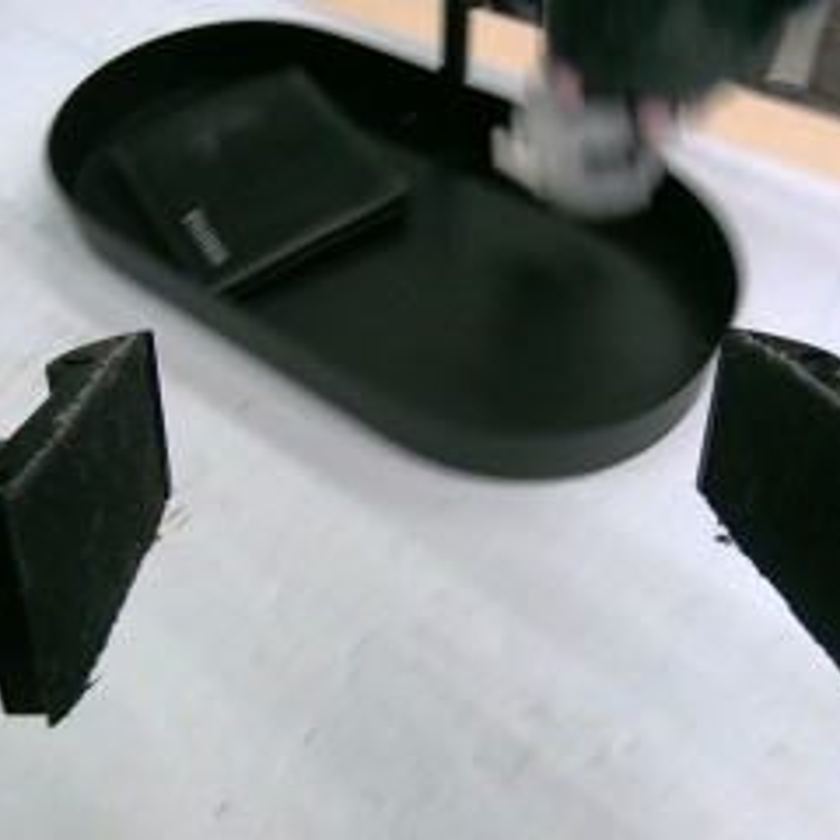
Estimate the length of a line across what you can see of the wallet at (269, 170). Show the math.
Physical span ≈ 9.6 cm
Endpoints: (158, 230), (353, 126)
Apparent span = √((353 - 158)² + (230 - 126)²) = 221 px
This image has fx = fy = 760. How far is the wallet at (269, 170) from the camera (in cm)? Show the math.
Distance from the camera = focal length · physical span / apparent span = 760 · 9.6 / 221 = 33.0 cm
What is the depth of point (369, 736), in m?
0.210
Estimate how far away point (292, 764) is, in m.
0.206
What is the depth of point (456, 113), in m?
0.327
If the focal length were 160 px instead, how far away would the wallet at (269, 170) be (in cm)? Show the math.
Distance from the camera = focal length · physical span / apparent span = 160 · 9.6 / 221 = 7.0 cm
